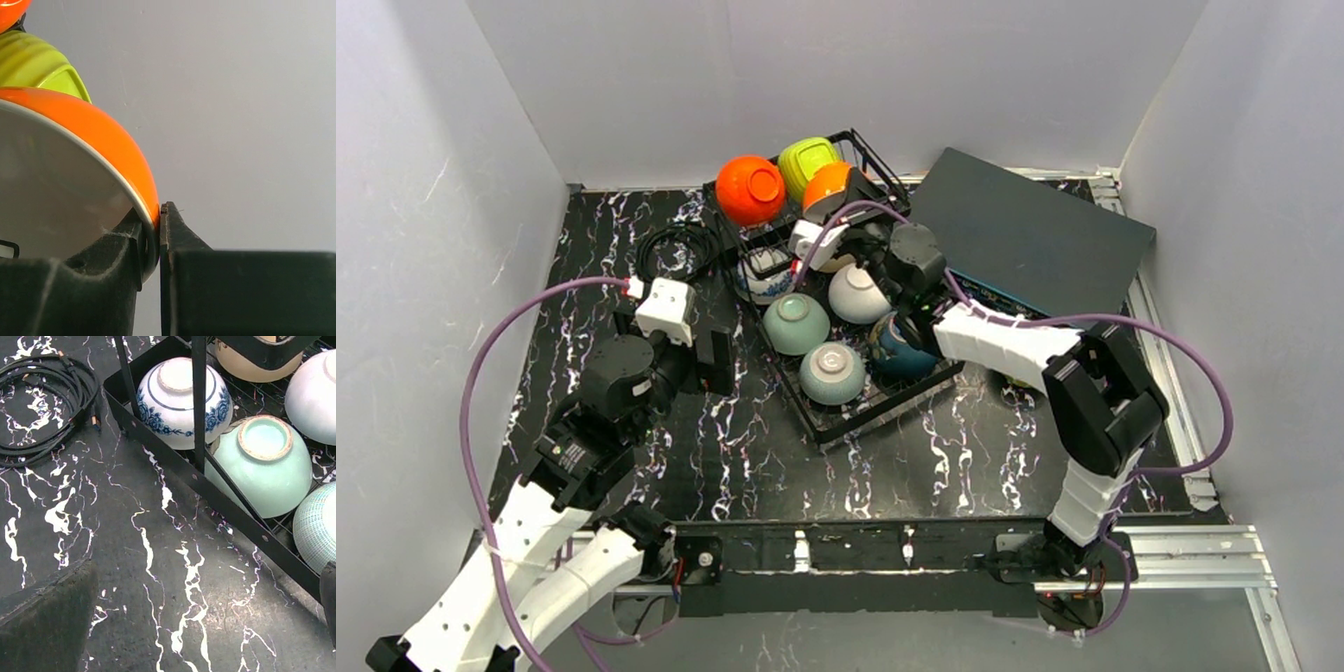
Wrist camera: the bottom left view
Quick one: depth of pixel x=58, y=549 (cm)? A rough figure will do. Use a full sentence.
The camera sees pixel x=58, y=549 at a depth of 42 cm.
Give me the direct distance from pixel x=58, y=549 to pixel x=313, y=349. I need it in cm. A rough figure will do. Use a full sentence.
The real-world distance between pixel x=58, y=549 and pixel x=313, y=349 is approximately 43 cm.
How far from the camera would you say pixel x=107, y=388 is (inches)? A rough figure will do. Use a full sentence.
Pixel x=107, y=388 sits 17 in from the camera.
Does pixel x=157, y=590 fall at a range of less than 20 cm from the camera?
No.
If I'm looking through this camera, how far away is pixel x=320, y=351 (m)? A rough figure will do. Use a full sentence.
From the lens, pixel x=320, y=351 is about 0.51 m away.
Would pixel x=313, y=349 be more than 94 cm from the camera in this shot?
No.
